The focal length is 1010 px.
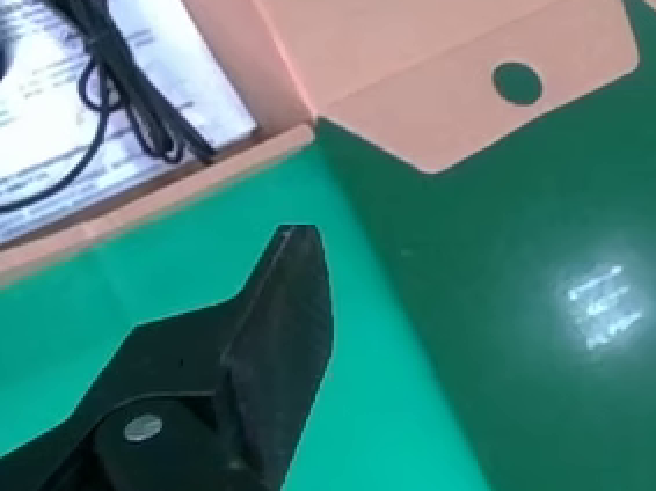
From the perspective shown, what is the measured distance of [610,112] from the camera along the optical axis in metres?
0.57

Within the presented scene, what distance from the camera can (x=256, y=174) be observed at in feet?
1.53

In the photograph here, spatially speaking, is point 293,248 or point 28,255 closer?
point 293,248

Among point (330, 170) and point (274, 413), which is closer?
point (274, 413)

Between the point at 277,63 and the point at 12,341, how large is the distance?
0.475 feet

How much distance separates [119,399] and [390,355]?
359 mm

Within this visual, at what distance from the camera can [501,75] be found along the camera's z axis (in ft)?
1.48

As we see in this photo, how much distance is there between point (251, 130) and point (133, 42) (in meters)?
0.06

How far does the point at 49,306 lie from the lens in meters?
0.42

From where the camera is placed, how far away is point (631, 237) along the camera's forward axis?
0.55 m

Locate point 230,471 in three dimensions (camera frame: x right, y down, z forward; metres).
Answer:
(-0.008, 0.021, 0.100)

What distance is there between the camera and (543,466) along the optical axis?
0.49 metres

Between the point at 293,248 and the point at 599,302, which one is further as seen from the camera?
the point at 599,302

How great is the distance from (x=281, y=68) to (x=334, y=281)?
101mm

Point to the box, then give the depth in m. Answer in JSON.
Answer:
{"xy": [26, 225], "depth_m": 0.425}

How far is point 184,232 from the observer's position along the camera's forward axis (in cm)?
45.0

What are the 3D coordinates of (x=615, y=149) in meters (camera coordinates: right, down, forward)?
(0.165, -0.055, 0.565)

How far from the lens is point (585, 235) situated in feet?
1.77
